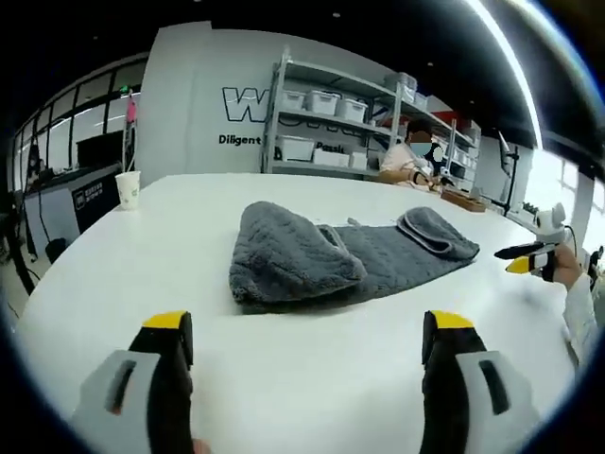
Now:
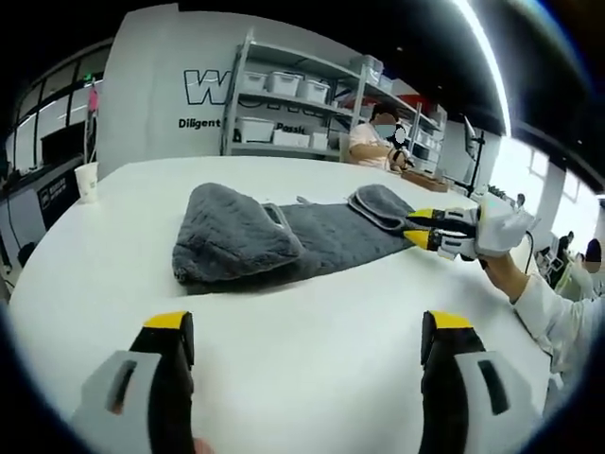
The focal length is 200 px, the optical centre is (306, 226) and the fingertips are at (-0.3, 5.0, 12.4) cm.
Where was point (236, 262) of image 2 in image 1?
[300, 284]
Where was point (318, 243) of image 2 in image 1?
[373, 266]
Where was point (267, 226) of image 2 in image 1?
[326, 248]
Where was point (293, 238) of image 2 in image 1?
[357, 262]
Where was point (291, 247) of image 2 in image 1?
[355, 270]
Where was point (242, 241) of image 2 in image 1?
[304, 263]
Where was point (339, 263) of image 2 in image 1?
[394, 286]
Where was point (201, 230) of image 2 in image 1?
[262, 250]
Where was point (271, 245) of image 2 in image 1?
[335, 268]
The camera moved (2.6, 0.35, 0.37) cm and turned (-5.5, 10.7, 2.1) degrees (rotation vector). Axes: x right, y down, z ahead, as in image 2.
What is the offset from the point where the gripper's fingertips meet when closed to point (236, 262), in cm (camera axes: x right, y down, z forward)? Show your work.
Same point in image 1: (300, 284)
Lens distortion: too large to triangulate
Estimated depth ≈ 16.8 cm
Right of the camera ≈ -6.2 cm
Down from the camera ≈ 3.2 cm
Offset = (right, down, depth) - fingertips = (-6.2, 3.2, 16.8) - (-0.3, 5.0, 12.4) = (-5.9, -1.8, 4.4) cm
Would closing now pinch that exact spot? no
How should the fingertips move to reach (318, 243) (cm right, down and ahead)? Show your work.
Same point in image 1: (373, 266)
Lens distortion: too large to triangulate
Estimated depth ≈ 26.0 cm
Right of the camera = (x - centre x) × depth / focal length = (318 - 306) × 26.0 / 200 = 1.6 cm
Down from the camera = (y - centre y) × depth / focal length = (243 - 226) × 26.0 / 200 = 2.2 cm
Offset = (right, down, depth) - fingertips = (1.6, 2.2, 26.0) - (-0.3, 5.0, 12.4) = (1.9, -2.8, 13.6) cm
Would closing now pinch that exact spot? no
